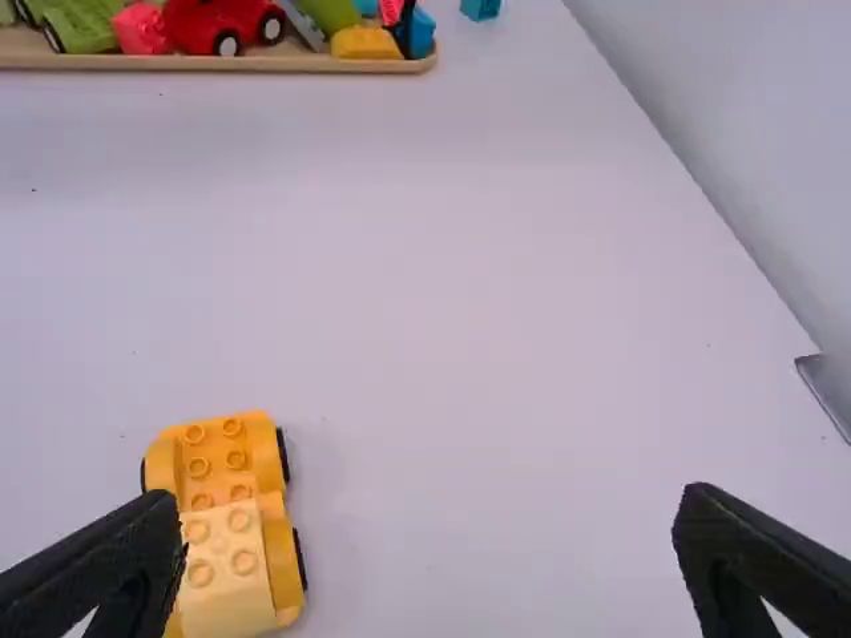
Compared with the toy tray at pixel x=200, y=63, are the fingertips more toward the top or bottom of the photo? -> Bottom
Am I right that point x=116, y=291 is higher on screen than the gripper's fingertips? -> Yep
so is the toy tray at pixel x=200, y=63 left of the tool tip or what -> Yep
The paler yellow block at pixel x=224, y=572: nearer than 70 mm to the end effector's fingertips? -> Nope
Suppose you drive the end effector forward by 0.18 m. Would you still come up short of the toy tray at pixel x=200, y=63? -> Yep
